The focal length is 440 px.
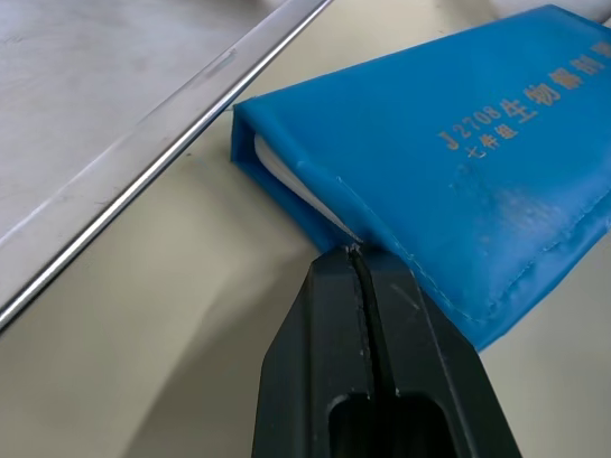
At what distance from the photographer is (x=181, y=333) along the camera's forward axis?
0.089 m

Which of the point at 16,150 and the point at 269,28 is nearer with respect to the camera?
the point at 16,150

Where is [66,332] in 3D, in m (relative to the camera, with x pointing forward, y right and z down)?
(0.084, -0.045, 0.019)

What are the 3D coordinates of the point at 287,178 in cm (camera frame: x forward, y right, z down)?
(10.9, -0.4, -1.2)

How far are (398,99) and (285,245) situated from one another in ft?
0.181

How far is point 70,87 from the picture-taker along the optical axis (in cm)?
13.1

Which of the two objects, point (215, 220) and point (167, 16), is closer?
point (215, 220)

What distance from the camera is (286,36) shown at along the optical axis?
0.437 feet

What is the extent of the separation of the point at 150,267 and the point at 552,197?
3.89 inches

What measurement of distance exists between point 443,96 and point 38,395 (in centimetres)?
12.3

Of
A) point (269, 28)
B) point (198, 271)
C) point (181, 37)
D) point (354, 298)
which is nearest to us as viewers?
point (354, 298)

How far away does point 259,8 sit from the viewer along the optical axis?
0.183 m

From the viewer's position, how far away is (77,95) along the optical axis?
0.423 ft

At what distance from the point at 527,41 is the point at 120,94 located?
0.149 metres

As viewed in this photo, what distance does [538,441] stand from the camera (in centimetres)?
8.8

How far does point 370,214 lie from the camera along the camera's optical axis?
97 mm

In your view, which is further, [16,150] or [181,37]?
[181,37]

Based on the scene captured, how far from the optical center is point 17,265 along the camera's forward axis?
7.0 centimetres

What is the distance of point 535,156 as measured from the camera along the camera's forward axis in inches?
4.70

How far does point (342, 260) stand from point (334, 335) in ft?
0.085

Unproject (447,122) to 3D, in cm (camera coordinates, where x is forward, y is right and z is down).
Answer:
(12.2, 4.0, -3.0)

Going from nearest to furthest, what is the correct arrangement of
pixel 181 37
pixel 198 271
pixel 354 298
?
1. pixel 354 298
2. pixel 198 271
3. pixel 181 37

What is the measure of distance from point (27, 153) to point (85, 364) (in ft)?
0.200
